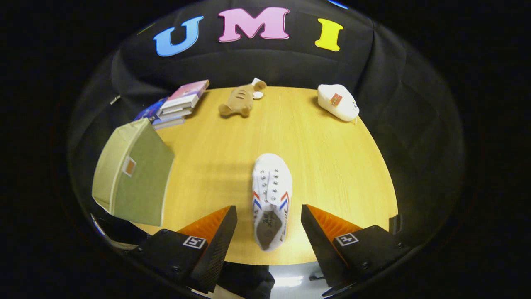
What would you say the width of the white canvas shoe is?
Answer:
About 6.7 centimeters.
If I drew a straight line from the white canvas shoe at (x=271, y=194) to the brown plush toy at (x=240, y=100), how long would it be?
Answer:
About 37.3 centimeters.
